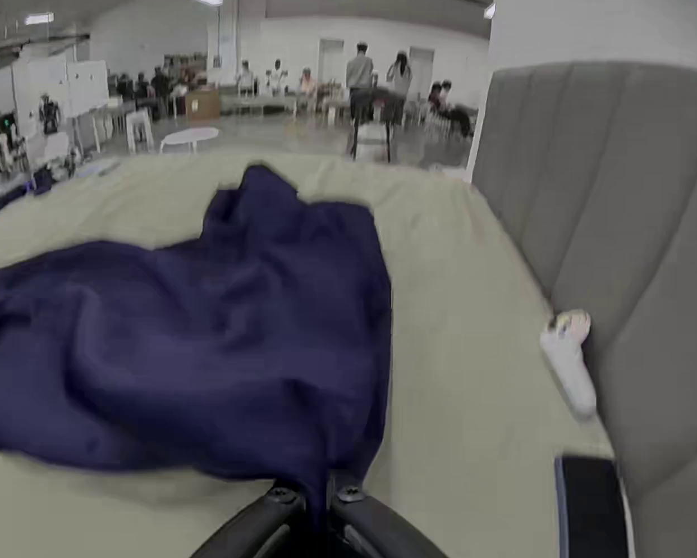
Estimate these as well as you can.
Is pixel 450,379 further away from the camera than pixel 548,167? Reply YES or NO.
NO
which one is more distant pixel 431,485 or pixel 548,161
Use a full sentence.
Checking pixel 431,485 against pixel 548,161, the farther from the camera turns out to be pixel 548,161.
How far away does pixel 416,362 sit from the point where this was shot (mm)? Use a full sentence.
In this image, the depth of pixel 416,362 is roughly 293 millimeters.
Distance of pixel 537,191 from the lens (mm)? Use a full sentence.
The estimated depth of pixel 537,191 from the camera is 511 millimeters.
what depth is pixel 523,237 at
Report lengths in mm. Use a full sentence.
The image puts pixel 523,237 at a depth of 553 millimeters.
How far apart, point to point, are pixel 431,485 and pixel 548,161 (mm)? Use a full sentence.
Measured point to point, pixel 431,485 and pixel 548,161 are 536 millimeters apart.
